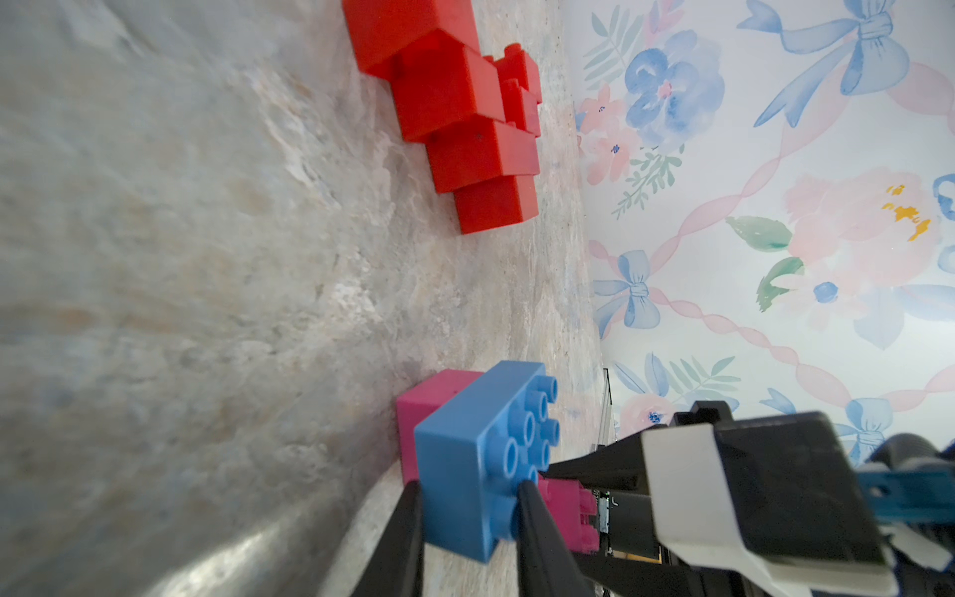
Operator: Suppose the blue lego brick @ (x=485, y=440) and the pink brick @ (x=442, y=386) were shifted, keeping their distances from the camera, so it looked straight through both. Which would be in front, the blue lego brick @ (x=485, y=440) or the pink brick @ (x=442, y=386)?
Robot: The blue lego brick
Operator: If the pink brick @ (x=442, y=386) and the blue lego brick @ (x=485, y=440) were slid sideways until both sat on one line of sight from the camera, which would block the view of the other, the blue lego brick @ (x=485, y=440) or the pink brick @ (x=442, y=386)?
Robot: The blue lego brick
